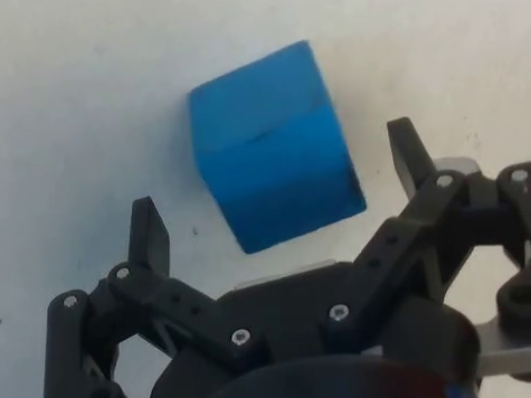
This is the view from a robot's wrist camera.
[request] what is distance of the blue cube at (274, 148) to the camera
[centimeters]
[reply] Approximately 22.7 centimeters
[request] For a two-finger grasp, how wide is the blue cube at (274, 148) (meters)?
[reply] Approximately 0.048 meters
